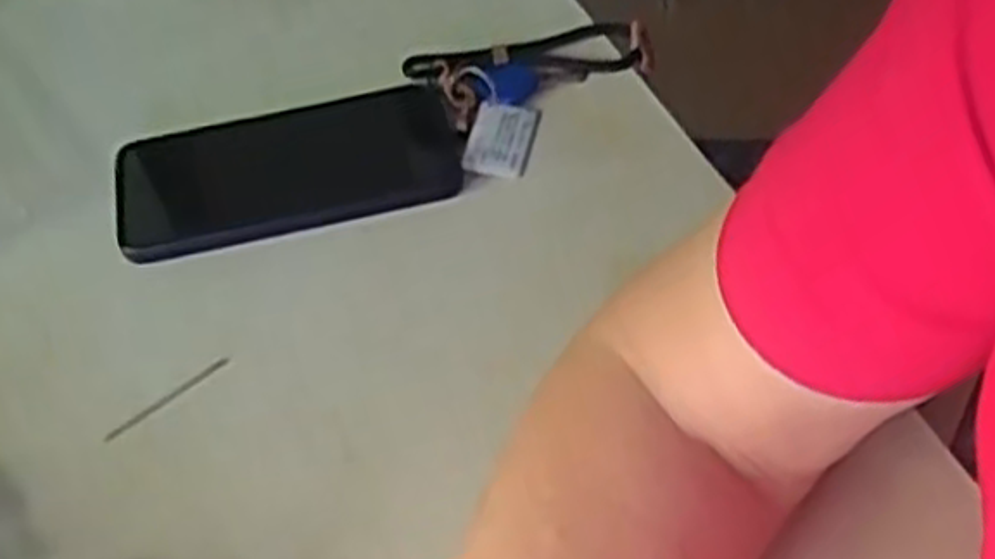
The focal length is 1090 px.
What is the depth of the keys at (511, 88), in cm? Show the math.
Edges: (405, 77), (646, 35)
Real span ~ 12.8 cm
Apparent span = sqrt((646 - 405)**2 + (77 - 35)**2) = 245 px
Distance from the camera = focal length * real span / apparent span = 1090 * 12.8 / 245 = 56.9 cm
